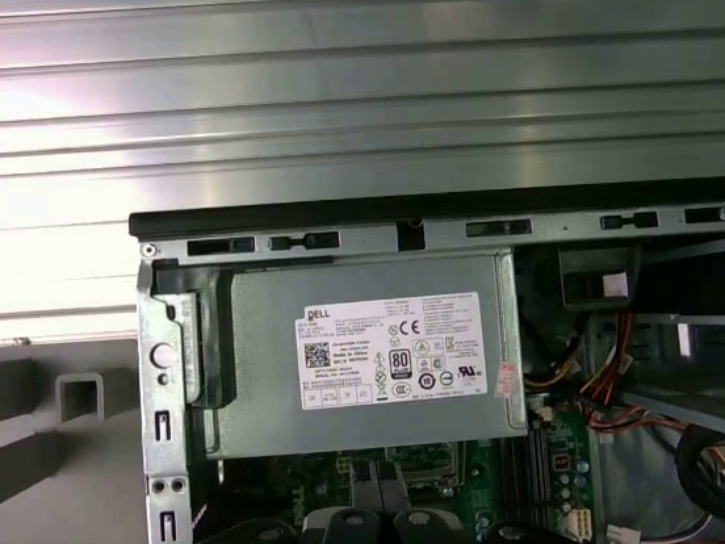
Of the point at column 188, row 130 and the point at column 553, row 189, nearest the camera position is the point at column 553, row 189.
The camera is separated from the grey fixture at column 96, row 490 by 35.1 cm.
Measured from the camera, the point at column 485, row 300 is 22.0 cm away.
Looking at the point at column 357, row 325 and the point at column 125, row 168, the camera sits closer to the point at column 357, row 325.
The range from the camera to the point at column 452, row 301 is 21.9 cm.
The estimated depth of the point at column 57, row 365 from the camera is 35.7 cm.
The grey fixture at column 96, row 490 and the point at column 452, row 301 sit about 29.5 cm from each other.
